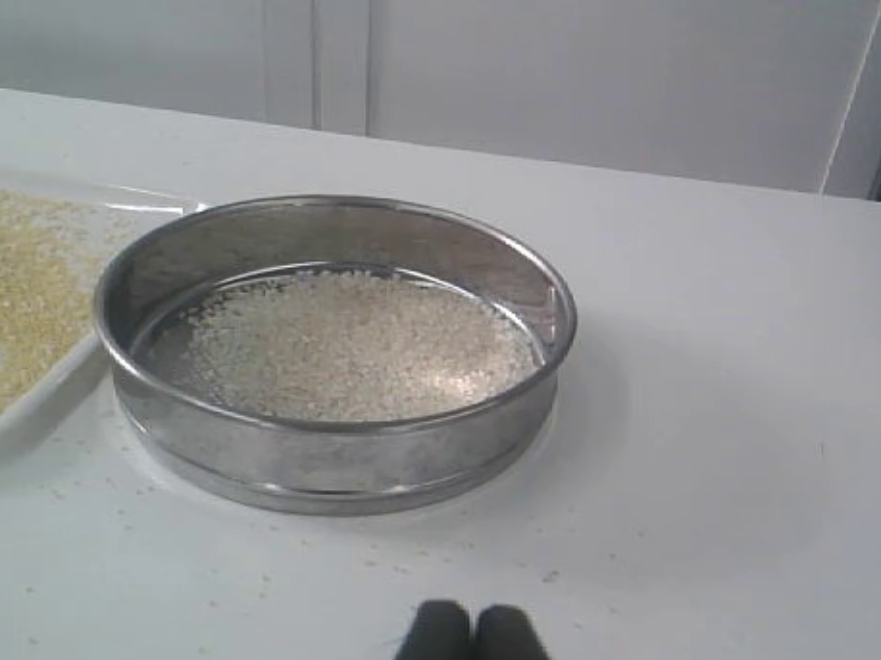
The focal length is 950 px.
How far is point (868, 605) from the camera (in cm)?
35.8
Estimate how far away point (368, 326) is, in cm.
47.2
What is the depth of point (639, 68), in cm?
101.3
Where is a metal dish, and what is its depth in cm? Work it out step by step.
Pixel: (302, 466)
Edges: (110, 355), (564, 355)
Size in the image = 564 - 110 = 454 px
Real size: about 18.0 cm
Depth = focal length * real size / size in the image = 950 * 18.0 / 454 = 37.7 cm
